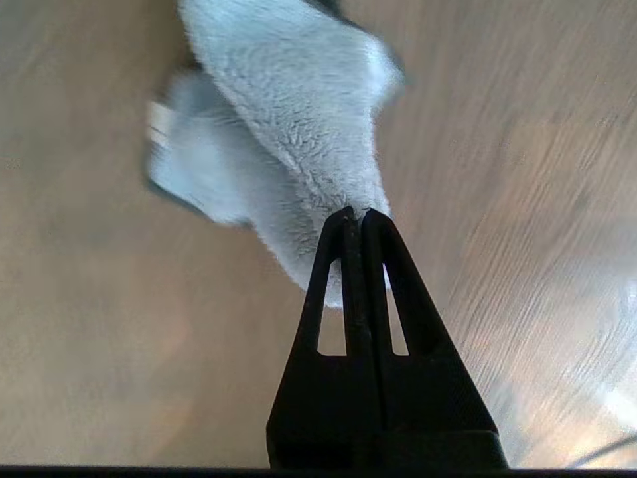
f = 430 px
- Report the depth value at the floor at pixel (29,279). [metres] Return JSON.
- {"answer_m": 0.229}
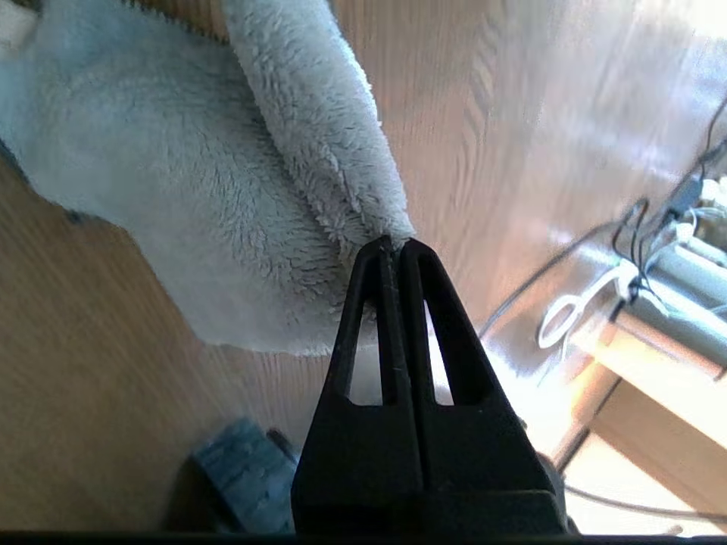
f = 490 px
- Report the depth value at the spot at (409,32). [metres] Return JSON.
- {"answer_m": 0.332}
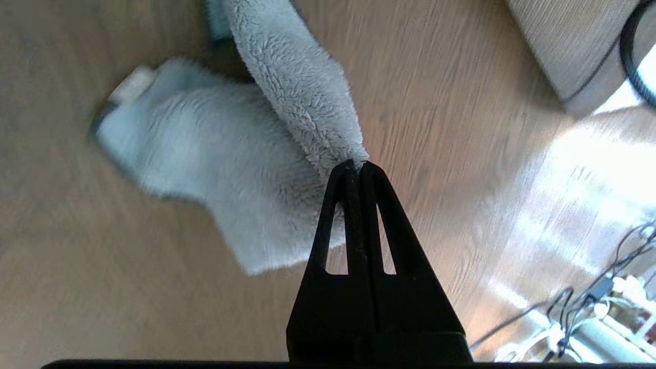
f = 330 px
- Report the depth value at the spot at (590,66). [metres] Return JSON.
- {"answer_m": 0.371}
